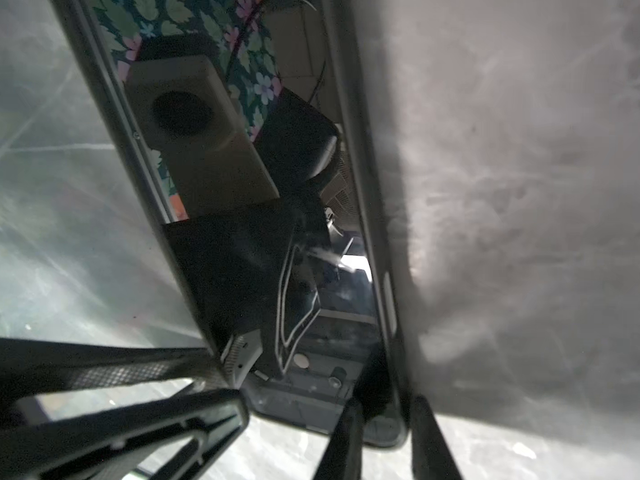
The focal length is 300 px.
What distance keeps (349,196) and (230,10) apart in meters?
0.048

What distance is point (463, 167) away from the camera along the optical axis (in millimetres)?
60

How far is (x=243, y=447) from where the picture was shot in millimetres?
162

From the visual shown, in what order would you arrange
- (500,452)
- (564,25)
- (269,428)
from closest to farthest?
(564,25) < (500,452) < (269,428)

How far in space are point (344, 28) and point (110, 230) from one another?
121 millimetres

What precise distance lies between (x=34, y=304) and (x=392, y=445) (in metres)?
0.217

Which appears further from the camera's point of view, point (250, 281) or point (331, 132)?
point (250, 281)

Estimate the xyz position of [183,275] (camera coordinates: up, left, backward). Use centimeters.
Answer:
(-1.1, 4.5, -11.5)

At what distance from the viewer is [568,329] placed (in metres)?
0.060

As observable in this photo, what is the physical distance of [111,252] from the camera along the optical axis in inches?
5.74

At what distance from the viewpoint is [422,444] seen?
7.1 centimetres

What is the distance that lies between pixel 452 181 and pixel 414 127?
0.045 feet

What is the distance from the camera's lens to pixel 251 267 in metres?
0.103

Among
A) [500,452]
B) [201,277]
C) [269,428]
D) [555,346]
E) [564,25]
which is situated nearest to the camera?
[564,25]

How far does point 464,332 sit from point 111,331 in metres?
0.176

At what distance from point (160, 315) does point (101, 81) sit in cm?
8.7

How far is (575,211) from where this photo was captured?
0.169 ft

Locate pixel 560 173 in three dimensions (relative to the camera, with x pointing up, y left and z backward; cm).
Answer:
(1.2, -4.7, -5.1)

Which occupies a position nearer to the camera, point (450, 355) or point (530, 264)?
point (530, 264)

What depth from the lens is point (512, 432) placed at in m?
0.079

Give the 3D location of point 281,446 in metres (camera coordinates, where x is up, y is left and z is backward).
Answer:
(-0.088, 0.016, -0.145)

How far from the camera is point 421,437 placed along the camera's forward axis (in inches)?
2.91

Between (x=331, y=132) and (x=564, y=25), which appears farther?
(x=331, y=132)
